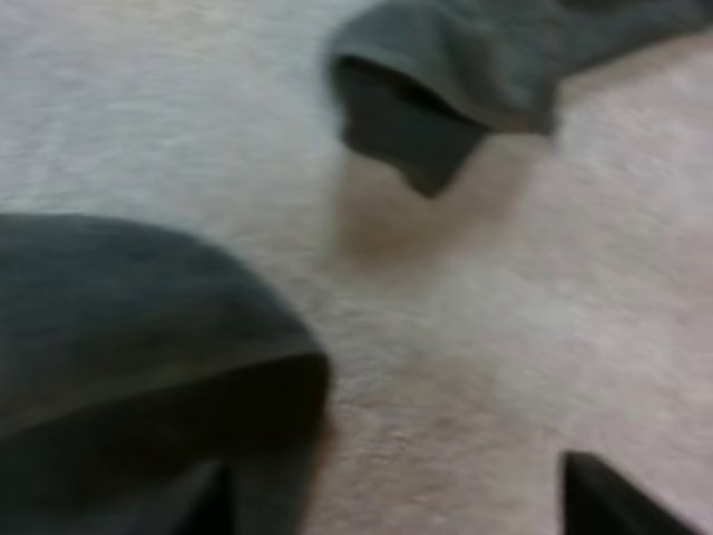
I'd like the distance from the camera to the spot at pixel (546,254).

The camera is 33.1 centimeters from the spot at pixel (546,254).

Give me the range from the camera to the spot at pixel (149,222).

It's roughly 27.9 centimeters from the lens.

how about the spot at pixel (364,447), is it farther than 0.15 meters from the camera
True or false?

true

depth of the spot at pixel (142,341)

The spot at pixel (142,341) sits about 26.3 centimeters away.

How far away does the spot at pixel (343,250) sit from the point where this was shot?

The camera is 30.1 centimeters from the spot at pixel (343,250).

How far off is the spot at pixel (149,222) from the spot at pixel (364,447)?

That's roughly 12.9 centimeters.

